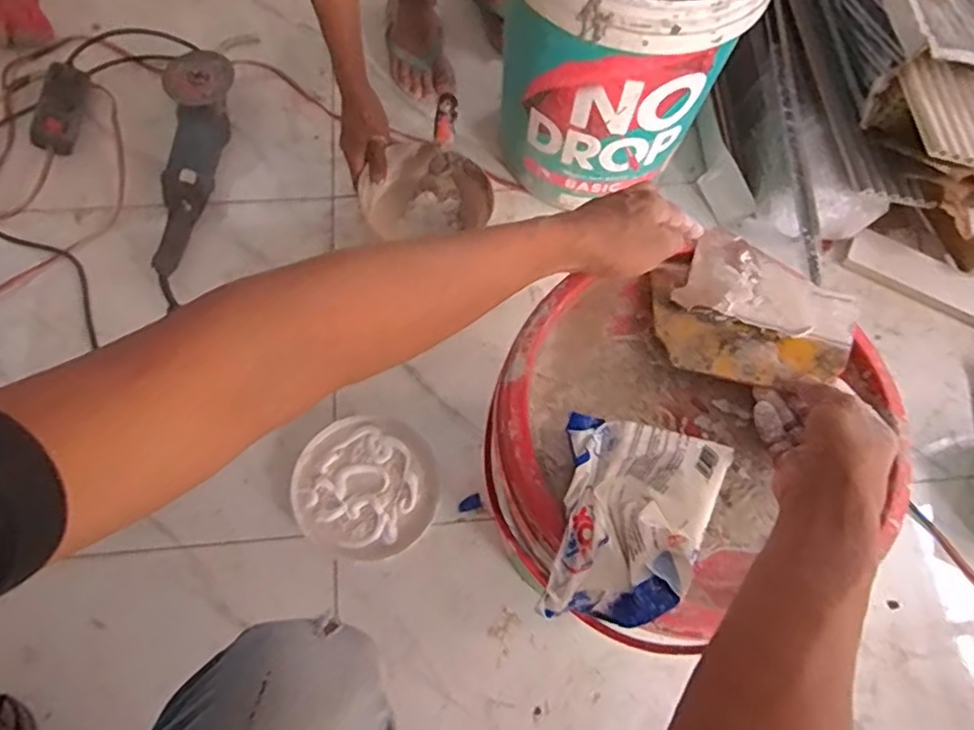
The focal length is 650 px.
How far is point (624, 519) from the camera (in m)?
0.419
